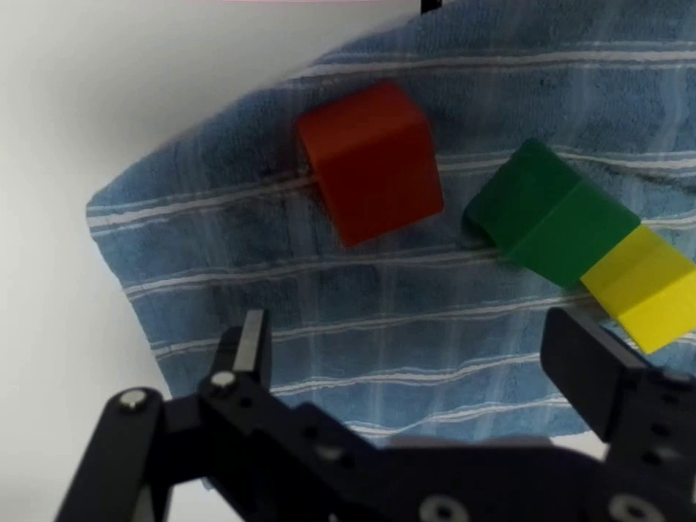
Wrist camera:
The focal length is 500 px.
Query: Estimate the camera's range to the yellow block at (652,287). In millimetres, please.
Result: Around 287 millimetres.
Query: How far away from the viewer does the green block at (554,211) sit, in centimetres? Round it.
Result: Around 24 centimetres.
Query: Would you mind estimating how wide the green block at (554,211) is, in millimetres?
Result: Around 69 millimetres.
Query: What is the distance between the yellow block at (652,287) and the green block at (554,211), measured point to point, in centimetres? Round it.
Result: Around 10 centimetres.
